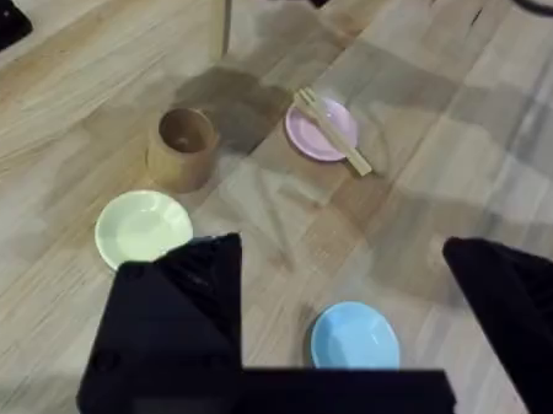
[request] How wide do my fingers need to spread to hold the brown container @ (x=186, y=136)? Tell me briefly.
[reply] Best guess: 5.5 cm.
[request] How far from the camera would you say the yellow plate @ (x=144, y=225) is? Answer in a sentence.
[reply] It's roughly 38.5 cm from the lens.
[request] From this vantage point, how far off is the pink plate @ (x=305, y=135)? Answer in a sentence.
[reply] It's roughly 46.2 cm from the lens.
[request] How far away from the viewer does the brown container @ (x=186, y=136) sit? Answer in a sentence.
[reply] Its depth is about 40.6 cm.
